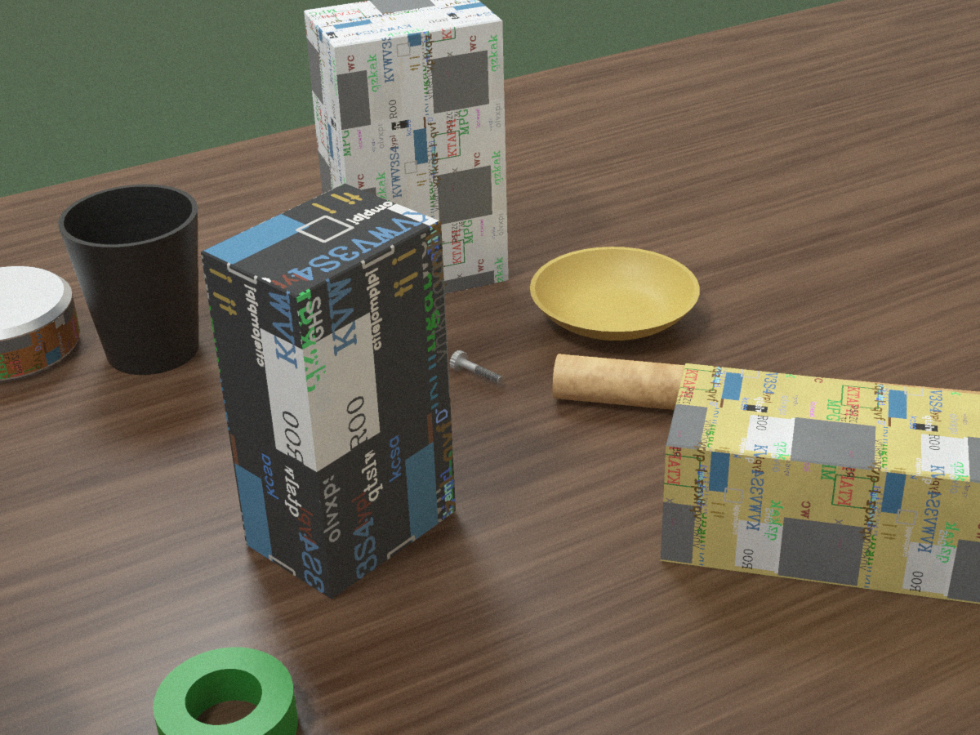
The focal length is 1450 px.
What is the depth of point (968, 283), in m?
0.909
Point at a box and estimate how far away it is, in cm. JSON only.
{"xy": [335, 382], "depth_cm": 62.6}
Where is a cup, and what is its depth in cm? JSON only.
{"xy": [138, 276], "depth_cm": 80.1}
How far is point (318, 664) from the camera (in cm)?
64.5
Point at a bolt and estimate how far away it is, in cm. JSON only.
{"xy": [463, 363], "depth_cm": 83.4}
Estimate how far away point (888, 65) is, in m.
1.213
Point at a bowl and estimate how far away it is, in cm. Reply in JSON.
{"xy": [614, 292], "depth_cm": 90.3}
